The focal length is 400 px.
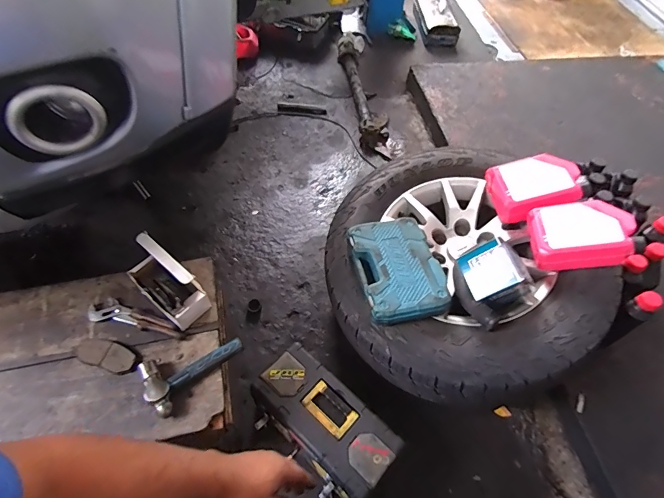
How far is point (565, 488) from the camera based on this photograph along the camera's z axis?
3.236 feet

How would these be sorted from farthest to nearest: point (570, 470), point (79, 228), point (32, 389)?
point (79, 228), point (570, 470), point (32, 389)

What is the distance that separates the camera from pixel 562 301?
35.69 inches

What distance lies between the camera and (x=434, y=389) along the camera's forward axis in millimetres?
925

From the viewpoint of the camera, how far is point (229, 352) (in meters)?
0.825

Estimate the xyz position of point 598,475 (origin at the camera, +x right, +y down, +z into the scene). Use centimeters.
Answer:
(65.9, 56.0, 97.8)

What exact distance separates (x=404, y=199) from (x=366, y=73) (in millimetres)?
1126

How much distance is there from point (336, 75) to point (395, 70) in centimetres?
31.7

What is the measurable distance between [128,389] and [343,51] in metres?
1.803

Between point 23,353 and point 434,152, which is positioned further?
point 434,152

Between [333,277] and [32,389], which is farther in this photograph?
[333,277]

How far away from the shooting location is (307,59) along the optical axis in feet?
6.618

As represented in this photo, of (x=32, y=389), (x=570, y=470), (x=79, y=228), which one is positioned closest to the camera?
(x=32, y=389)

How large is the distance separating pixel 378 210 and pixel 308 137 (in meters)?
0.714

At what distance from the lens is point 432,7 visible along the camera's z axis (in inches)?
83.74

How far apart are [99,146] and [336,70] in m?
1.572

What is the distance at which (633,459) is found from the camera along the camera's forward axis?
95.4 centimetres

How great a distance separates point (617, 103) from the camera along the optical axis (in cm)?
172.2

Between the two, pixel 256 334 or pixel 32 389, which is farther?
pixel 256 334

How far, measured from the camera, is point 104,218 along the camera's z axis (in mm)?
1366

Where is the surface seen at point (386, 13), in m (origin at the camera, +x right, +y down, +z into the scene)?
(0.295, -1.269, 2.138)

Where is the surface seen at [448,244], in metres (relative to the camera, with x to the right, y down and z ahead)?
(0.324, -0.011, 1.105)

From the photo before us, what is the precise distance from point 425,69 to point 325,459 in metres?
1.697
